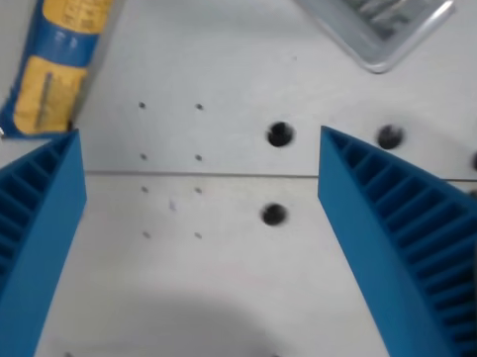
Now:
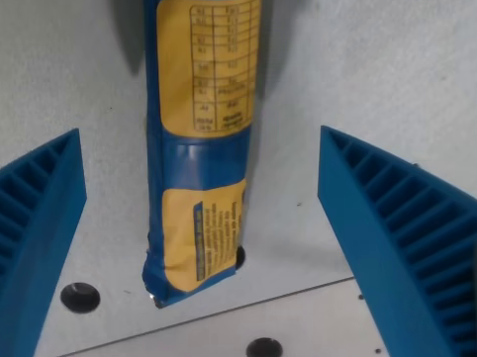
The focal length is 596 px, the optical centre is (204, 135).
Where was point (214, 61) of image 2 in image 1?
out of view
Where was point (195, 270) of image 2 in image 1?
[35, 120]
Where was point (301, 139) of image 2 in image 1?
[134, 62]
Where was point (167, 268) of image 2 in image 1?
[16, 113]
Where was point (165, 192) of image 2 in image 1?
[31, 57]
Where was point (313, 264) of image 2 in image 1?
[119, 154]
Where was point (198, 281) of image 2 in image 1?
[34, 129]
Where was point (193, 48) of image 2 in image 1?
out of view
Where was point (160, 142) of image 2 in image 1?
[38, 23]
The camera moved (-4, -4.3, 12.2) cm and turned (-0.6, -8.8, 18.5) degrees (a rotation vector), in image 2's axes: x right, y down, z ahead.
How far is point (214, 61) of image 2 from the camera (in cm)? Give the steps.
In image 1: out of view, so can't triangulate
Depth by eye ≈ 19.4 cm
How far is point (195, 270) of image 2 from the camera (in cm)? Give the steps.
In image 1: (35, 120)
Lens distortion: small
With the camera's turn undone = (35, 120) rotated by (0.6, 8.8, -18.5) degrees = (132, 153)
Disparity in y = 153 − 270 = -117 px
Pixels from centre = 153 − 135 = 18 px
Depth = (focal length × move down − pixels from centre × move ahead) / disparity = (596 × (-4.3) − 18 × 12.2) / (-117) = (-2562.8 − 219.6) / (-117) = -2782.4 / (-117) = 23.8 cm
